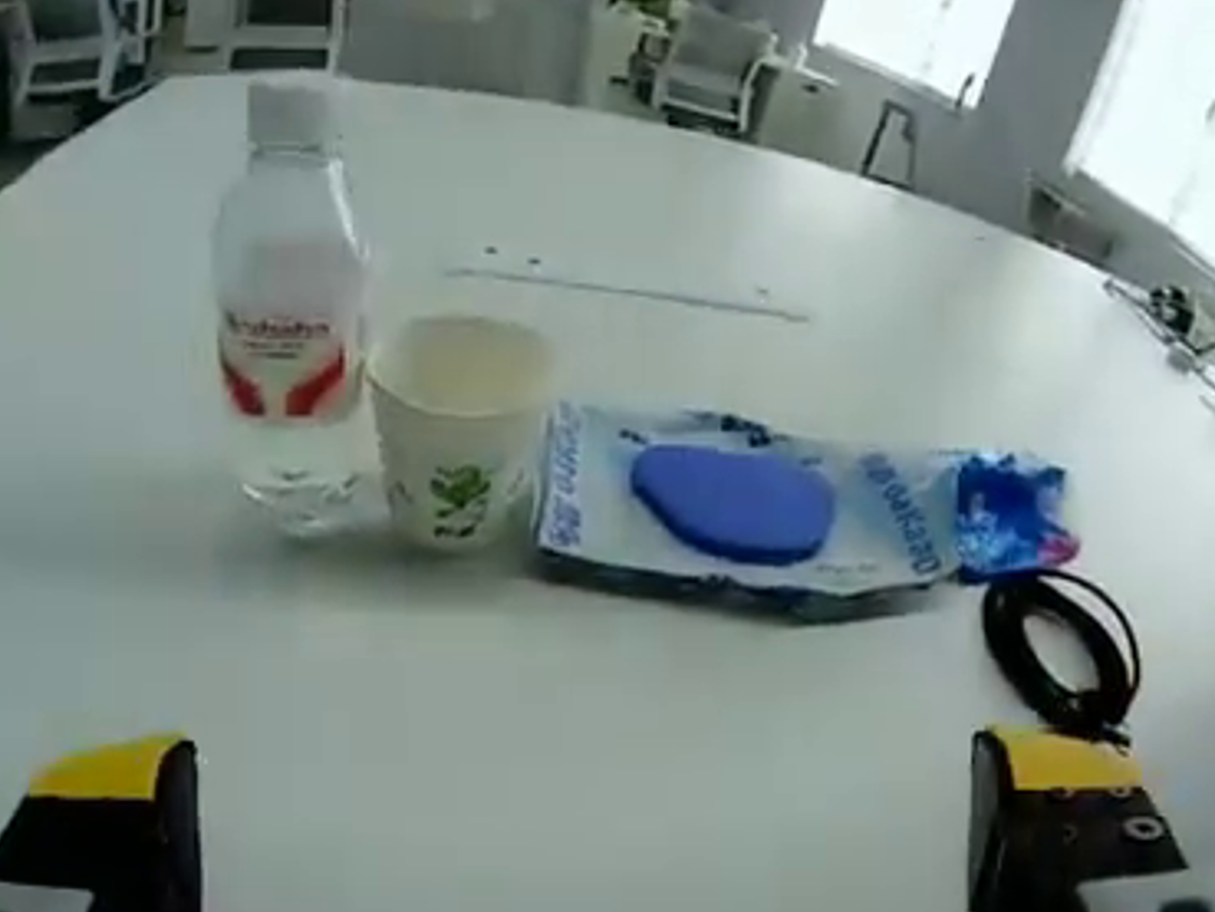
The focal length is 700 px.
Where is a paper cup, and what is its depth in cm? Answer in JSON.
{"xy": [456, 380], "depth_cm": 25.2}
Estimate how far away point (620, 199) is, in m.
0.67
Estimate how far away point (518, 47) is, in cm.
109.1
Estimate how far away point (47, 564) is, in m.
0.22
